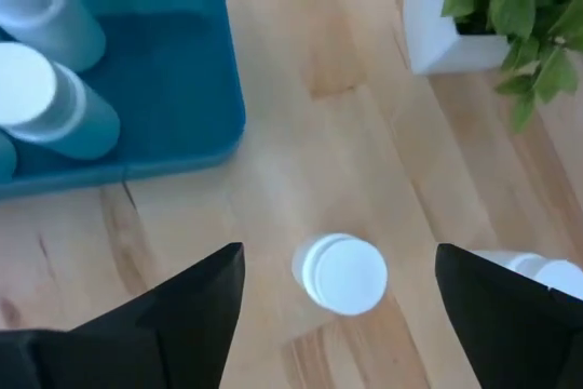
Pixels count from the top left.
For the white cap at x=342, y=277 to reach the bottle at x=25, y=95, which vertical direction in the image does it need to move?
Up

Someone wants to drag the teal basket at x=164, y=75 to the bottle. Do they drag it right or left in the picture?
Left

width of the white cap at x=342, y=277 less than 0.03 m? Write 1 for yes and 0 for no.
0

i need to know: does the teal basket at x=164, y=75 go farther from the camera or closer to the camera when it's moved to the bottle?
Closer

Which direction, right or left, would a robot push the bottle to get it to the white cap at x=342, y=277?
Right

